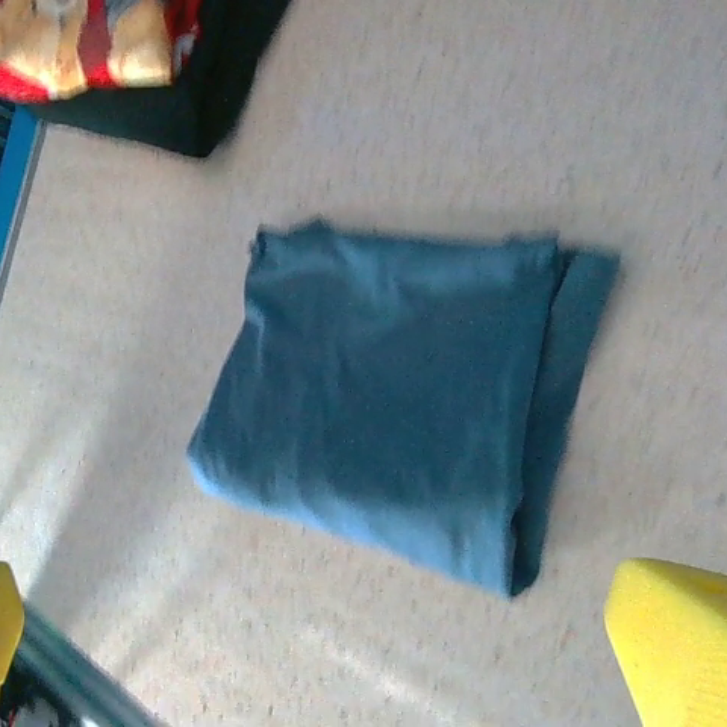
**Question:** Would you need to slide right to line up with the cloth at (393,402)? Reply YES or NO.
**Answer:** YES

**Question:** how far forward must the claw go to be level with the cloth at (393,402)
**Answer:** 9.0 inches

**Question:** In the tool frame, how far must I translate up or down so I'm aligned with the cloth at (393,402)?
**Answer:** 3.7 inches down

